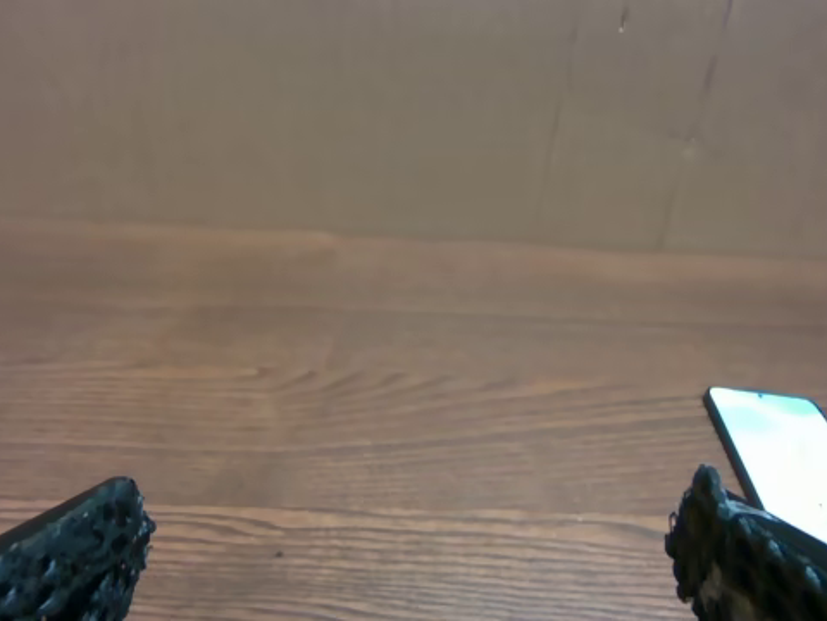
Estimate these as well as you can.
How far must the end effector move forward until its tips are level with the phone? -> Approximately 7.2 in.
L/R offset to the phone from the tips? -> 9.0 in to the right.
